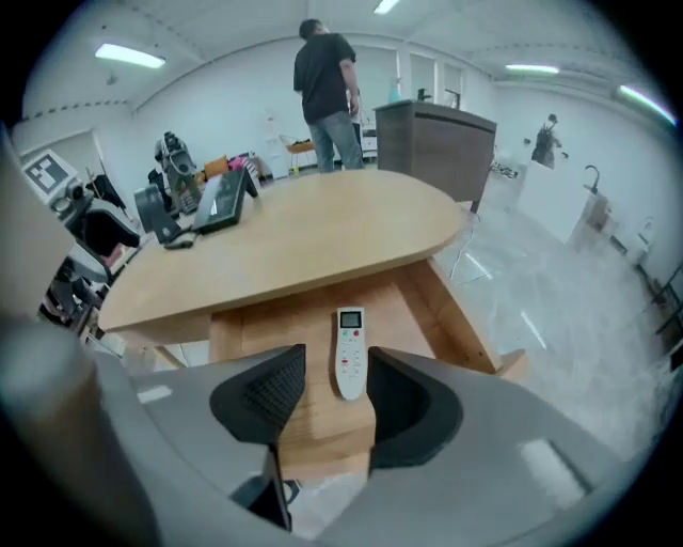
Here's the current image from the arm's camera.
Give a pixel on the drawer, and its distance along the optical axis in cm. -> (266, 332), 25.1cm
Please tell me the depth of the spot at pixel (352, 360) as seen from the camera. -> 19.7cm.
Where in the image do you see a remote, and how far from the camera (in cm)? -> (350, 353), 20.4cm
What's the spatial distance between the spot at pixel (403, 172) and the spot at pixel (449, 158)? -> 32.2cm.
